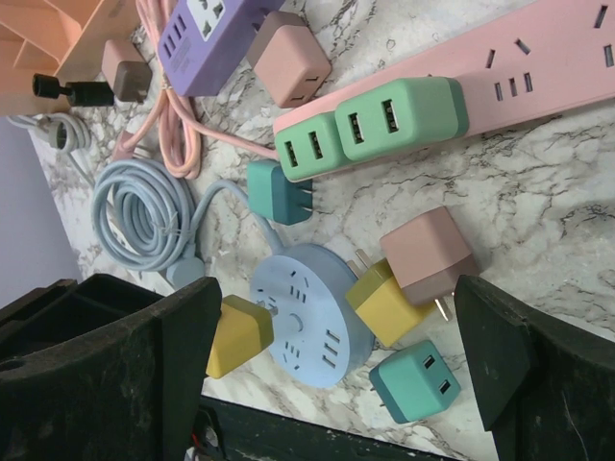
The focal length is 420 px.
Operator: In this photo, which edge of the pink power strip faces toward the yellow plug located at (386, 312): left or right?
Robot: Left
Operator: If the two objects switched spots, which would shift left in the camera's view, the yellow plug or the pink power strip?
Robot: The pink power strip
Operator: Once the picture is rotated 180 degrees, which would have the smaller top-origin y pixel value, the pink power strip or the yellow plug?
Robot: The yellow plug
